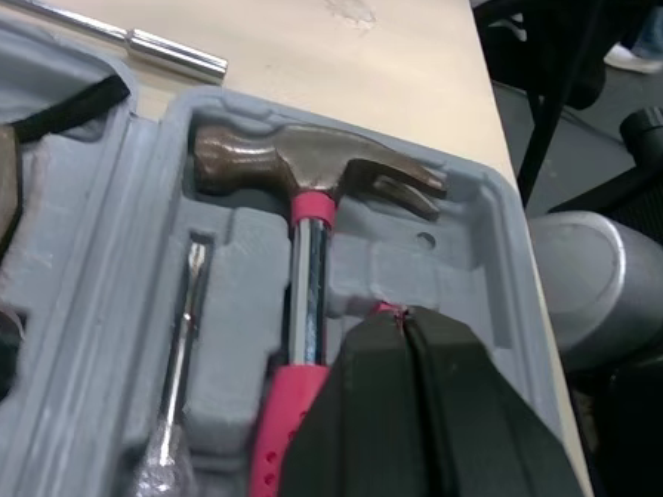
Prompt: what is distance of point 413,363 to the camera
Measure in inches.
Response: Roughly 3.0 in from the viewpoint.

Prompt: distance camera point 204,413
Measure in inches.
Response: Depth: 5.0 in.

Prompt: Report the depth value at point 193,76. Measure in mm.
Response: I'd say 209 mm.

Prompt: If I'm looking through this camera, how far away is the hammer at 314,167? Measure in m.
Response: Somewhere near 0.177 m.

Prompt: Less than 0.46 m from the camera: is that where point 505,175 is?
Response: Yes.

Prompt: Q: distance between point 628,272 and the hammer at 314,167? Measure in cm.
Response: 21.1 cm

